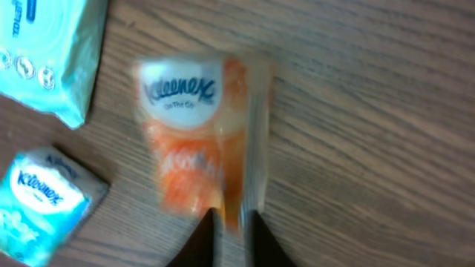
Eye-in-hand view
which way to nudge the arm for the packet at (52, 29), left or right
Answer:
left
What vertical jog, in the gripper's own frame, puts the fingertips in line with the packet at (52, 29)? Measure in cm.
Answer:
up 6.8
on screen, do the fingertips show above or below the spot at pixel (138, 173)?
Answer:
below
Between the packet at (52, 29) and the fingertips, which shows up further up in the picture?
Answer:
the packet at (52, 29)
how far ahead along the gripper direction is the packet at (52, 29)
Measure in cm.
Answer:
7.2
